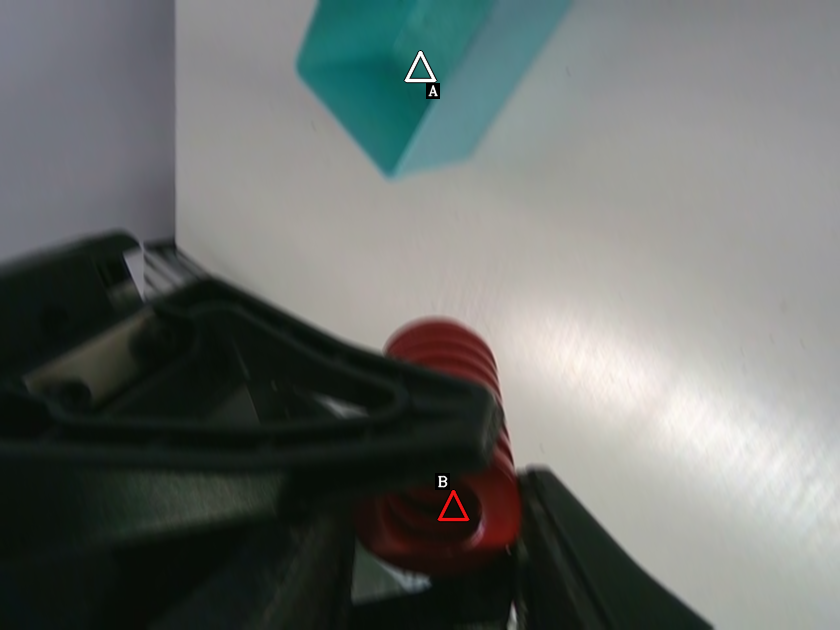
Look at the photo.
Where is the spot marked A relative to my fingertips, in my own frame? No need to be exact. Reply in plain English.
It needs 0in to the left, 3in up and 12in forward.
